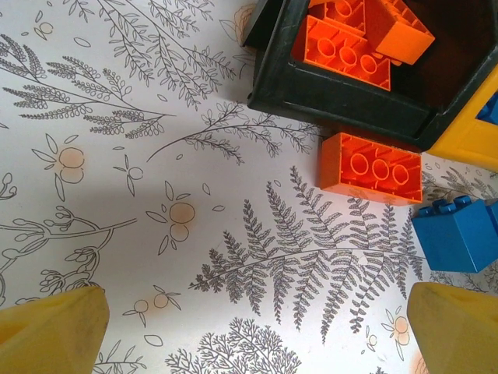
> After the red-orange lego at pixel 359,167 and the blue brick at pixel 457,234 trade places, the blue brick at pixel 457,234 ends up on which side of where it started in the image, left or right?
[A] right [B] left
B
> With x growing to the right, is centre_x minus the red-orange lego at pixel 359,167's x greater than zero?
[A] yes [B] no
B
